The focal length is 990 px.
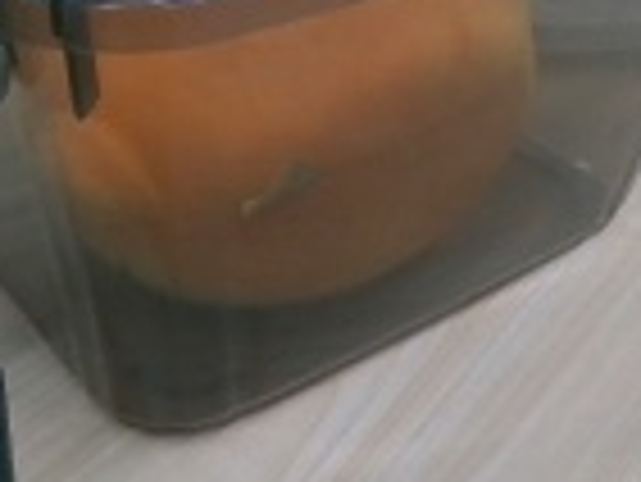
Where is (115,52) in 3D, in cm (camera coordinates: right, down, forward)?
(-3.3, -3.0, 16.3)

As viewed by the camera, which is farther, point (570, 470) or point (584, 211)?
point (584, 211)

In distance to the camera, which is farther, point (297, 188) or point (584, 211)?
point (584, 211)

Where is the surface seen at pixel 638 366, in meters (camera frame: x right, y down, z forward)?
(0.093, 0.036, 0.282)

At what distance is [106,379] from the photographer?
246 millimetres

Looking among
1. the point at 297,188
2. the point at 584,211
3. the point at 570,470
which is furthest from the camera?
the point at 584,211

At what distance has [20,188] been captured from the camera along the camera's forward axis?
0.224 m

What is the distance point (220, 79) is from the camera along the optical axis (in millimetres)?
190

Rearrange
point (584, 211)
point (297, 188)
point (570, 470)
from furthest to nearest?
1. point (584, 211)
2. point (570, 470)
3. point (297, 188)

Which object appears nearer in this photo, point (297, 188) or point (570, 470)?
point (297, 188)

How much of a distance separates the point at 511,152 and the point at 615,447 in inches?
3.30

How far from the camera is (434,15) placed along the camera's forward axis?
0.696ft

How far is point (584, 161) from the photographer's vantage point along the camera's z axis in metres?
0.293

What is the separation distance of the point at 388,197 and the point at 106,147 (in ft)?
0.253

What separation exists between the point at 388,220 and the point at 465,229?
3.4cm

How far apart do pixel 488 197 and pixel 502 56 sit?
4.7 centimetres

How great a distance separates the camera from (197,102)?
7.46 inches

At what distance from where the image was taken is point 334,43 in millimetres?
200

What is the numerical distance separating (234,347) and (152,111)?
75 millimetres

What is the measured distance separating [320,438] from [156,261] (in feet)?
0.236

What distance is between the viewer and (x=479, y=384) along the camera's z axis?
27.4 cm

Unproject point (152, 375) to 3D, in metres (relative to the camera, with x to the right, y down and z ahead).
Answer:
(-0.041, 0.033, 0.239)

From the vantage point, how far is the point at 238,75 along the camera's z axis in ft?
0.628
